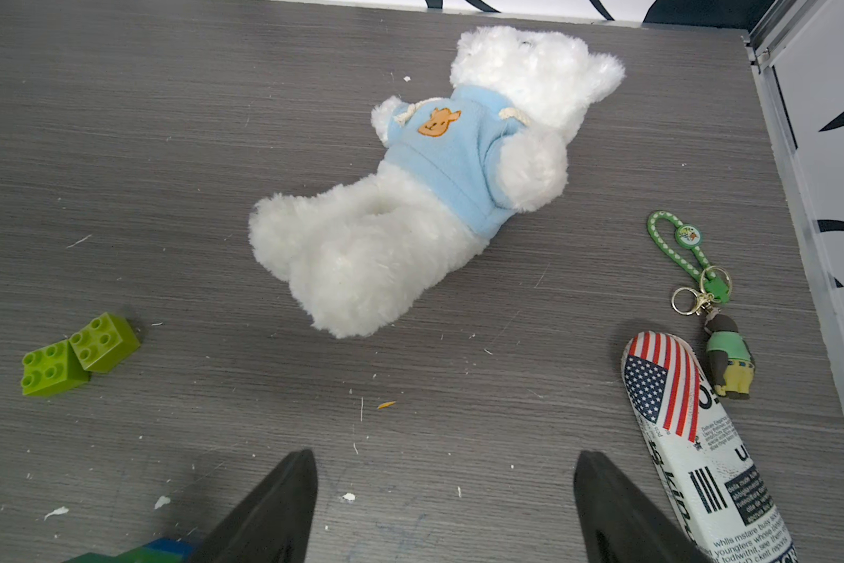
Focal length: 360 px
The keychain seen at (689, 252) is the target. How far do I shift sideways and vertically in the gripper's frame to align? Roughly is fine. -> Right 0.22 metres, down 0.05 metres
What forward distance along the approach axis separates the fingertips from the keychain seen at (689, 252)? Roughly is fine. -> Approx. 0.24 metres
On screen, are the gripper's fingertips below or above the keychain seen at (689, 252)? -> Below
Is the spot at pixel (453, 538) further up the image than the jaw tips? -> No
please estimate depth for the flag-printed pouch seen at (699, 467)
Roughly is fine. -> Approx. 0.24 metres
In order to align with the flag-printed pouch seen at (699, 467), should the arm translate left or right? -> Right
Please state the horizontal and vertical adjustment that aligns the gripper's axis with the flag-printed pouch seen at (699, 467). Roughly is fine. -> Right 0.17 metres, down 0.13 metres
